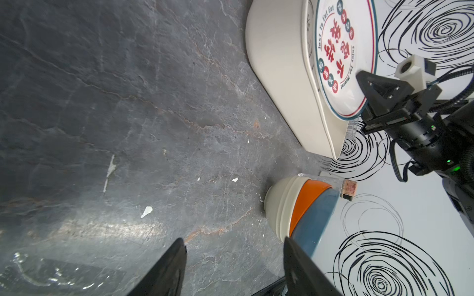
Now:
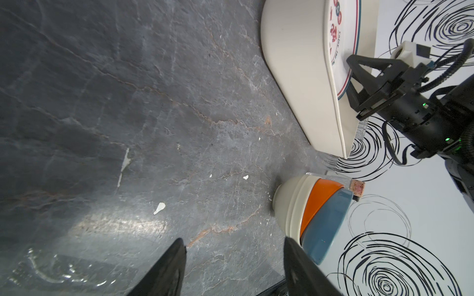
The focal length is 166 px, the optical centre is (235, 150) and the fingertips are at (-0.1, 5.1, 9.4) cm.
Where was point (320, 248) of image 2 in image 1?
[308, 247]
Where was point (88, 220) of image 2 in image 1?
[75, 224]
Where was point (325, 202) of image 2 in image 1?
[313, 203]
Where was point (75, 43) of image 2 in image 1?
[58, 58]
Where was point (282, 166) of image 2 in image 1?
[273, 168]
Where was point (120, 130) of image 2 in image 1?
[105, 137]
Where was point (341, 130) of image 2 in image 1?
[328, 132]
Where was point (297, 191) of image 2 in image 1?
[286, 193]
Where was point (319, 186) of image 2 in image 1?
[306, 187]
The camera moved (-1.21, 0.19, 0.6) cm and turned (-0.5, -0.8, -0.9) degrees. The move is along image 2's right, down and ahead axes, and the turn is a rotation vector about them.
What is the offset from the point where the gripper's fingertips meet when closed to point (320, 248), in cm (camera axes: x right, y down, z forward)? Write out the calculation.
Match in image 1: (308, 247)
Lens distortion: small
With the camera's turn undone = (308, 247) rotated by (0.5, 0.8, 0.9) degrees = (309, 247)
Disparity in x = 309 - 320 = -11 px
Pixels from centre = 309 - 235 = 74 px
Depth = (focal length · move right - pixels from centre · move ahead) / disparity = (166 · (-1.21) - 74 · 0.6) / (-11) = (-200.86 - 44.4) / (-11) = -245.26 / (-11) = 22.3 cm
Right of the camera ≈ 11.5 cm
Down from the camera ≈ 12.3 cm
From the fingertips = (right, down, depth) - fingertips = (11.5, 12.3, 22.3) - (-0.1, 5.1, 9.4) = (11.6, 7.2, 12.9) cm
Between the fingers? no
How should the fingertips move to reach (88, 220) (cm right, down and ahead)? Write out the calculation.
Match in image 1: (75, 224)
Lens distortion: small
With the camera's turn undone = (75, 224) rotated by (0.5, 0.8, 0.9) degrees = (79, 219)
Disparity in x = 79 - 88 = -9 px, too small to triangulate
Estimated depth ≈ 10.4 cm
Right of the camera ≈ -9.2 cm
Down from the camera ≈ 4.1 cm
From the fingertips = (right, down, depth) - fingertips = (-9.2, 4.1, 10.4) - (-0.1, 5.1, 9.4) = (-9.1, -1.0, 1.0) cm
Between the fingers? no
